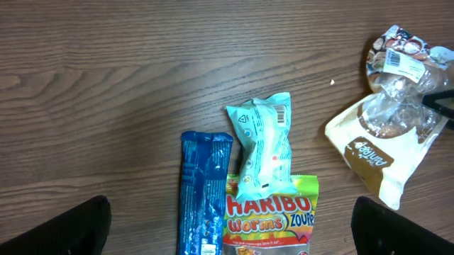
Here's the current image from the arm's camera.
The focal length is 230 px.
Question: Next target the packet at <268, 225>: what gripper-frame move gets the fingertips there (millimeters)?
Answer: Right 48 mm, down 147 mm and forward 119 mm.

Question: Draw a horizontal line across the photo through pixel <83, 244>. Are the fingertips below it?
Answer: No.

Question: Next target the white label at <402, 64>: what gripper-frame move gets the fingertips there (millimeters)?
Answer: Right 227 mm, up 16 mm and forward 232 mm.

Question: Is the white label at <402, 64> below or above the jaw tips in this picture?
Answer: Above.

